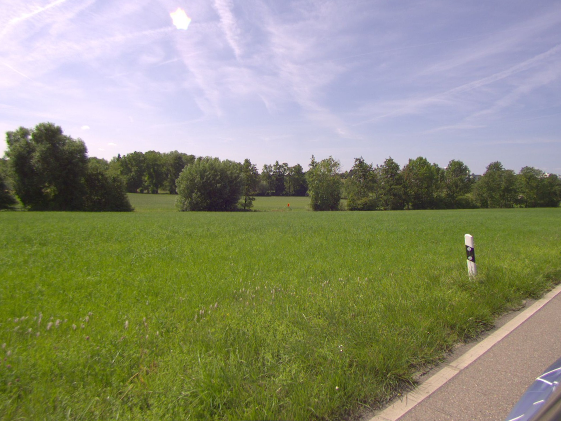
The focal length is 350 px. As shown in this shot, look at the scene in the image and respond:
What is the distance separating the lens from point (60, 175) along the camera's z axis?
52389 millimetres

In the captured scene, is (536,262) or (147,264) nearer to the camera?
(147,264)

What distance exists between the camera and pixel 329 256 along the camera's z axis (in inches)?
349

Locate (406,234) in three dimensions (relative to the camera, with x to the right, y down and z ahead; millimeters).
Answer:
(5349, 971, 14964)

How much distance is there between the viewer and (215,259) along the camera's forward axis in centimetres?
768

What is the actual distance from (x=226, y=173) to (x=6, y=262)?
222 feet

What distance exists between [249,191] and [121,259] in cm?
7180

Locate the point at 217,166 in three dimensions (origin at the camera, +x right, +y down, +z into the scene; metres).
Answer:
(-12.89, -8.73, 71.23)

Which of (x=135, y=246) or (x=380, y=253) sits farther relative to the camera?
(x=380, y=253)

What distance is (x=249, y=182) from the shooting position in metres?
77.9

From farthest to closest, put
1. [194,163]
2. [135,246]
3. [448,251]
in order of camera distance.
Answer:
[194,163] → [448,251] → [135,246]

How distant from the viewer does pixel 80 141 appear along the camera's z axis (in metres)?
54.1

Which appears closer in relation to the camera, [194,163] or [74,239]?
[74,239]

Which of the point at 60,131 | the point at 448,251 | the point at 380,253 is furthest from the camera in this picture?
the point at 60,131

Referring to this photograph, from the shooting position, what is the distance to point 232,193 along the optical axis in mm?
73781

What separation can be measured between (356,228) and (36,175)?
56957 mm

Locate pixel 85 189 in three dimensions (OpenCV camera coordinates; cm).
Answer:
(-3215, -331, 5619)

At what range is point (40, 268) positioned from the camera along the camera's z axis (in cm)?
596

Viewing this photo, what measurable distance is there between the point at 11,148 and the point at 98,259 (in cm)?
5717

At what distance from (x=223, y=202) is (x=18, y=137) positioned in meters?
37.0

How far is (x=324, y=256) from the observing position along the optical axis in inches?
355

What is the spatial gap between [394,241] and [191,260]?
791 cm

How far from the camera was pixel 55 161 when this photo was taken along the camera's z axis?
5201 cm
